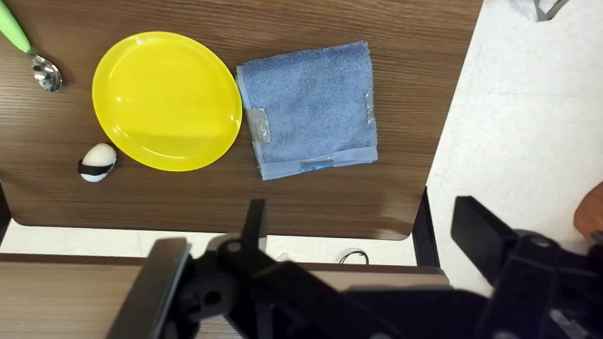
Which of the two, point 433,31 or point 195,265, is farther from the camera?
point 433,31

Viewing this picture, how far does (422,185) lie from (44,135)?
54.4cm

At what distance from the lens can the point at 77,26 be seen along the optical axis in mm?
406

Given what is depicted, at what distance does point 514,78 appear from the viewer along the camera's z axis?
1142 millimetres

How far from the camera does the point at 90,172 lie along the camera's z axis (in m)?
0.46

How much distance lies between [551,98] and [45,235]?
6.430 feet

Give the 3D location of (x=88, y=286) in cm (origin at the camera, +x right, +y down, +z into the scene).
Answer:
(-26.7, 14.5, 43.2)

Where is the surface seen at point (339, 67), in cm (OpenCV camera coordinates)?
(4.5, -12.6, 41.8)

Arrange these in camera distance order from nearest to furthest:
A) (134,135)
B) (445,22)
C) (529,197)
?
1. (445,22)
2. (134,135)
3. (529,197)

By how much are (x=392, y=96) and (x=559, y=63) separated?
1005 mm

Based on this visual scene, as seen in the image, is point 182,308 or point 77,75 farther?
point 77,75

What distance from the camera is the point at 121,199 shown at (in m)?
0.52

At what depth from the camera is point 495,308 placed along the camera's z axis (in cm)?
7.7

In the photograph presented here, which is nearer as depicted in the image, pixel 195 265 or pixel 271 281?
pixel 271 281

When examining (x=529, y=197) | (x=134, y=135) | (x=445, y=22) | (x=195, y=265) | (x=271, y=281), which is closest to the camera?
(x=271, y=281)

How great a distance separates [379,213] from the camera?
558mm

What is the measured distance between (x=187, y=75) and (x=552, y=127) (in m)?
1.30

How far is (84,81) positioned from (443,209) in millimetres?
1295

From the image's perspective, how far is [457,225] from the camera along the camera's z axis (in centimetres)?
15.7

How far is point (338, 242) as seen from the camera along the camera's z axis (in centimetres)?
143.4

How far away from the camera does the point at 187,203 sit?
53.0 centimetres

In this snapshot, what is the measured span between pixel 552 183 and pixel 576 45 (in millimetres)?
515

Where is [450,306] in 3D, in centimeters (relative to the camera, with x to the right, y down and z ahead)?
(3.8, 3.5, 8.9)
